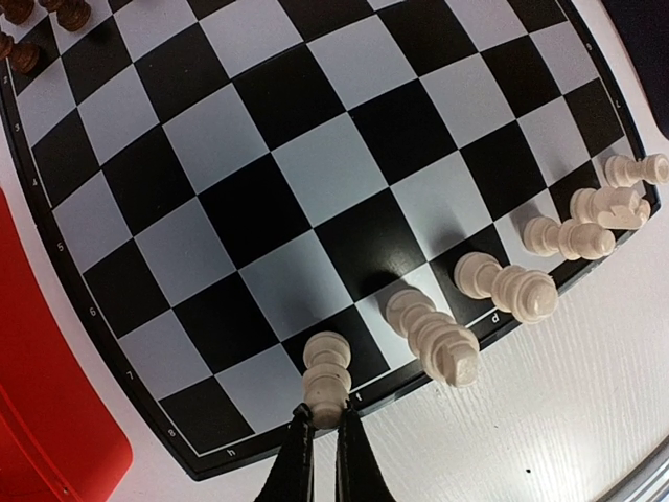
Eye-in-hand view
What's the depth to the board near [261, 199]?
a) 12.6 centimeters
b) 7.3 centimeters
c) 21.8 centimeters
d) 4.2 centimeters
a) 12.6 centimeters
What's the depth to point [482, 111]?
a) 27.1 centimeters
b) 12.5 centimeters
b) 12.5 centimeters
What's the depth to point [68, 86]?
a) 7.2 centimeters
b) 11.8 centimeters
b) 11.8 centimeters
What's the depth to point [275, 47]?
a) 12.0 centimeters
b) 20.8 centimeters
a) 12.0 centimeters
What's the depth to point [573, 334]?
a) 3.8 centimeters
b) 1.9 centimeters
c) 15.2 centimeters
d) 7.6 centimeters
c) 15.2 centimeters
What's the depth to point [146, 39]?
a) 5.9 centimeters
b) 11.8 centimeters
b) 11.8 centimeters
